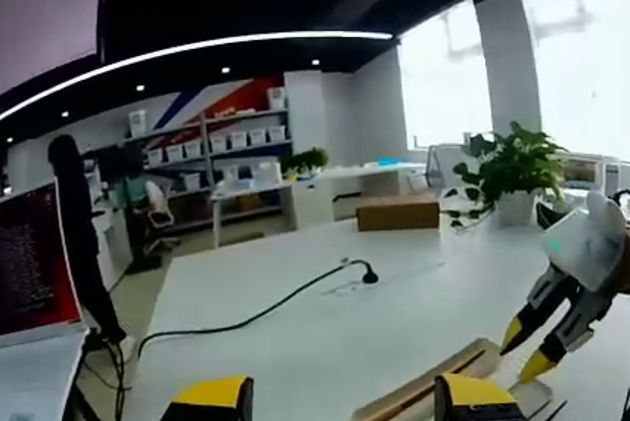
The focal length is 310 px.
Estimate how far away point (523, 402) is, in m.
0.320
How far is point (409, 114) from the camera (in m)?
4.776
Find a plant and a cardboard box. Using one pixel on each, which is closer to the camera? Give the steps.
Plant: pixel (315, 158), depth ≈ 357.9 cm
Cardboard box: pixel (403, 210), depth ≈ 110.8 cm
Depths: 110.8 < 357.9
Closer to the camera: cardboard box
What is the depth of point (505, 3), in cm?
245.3
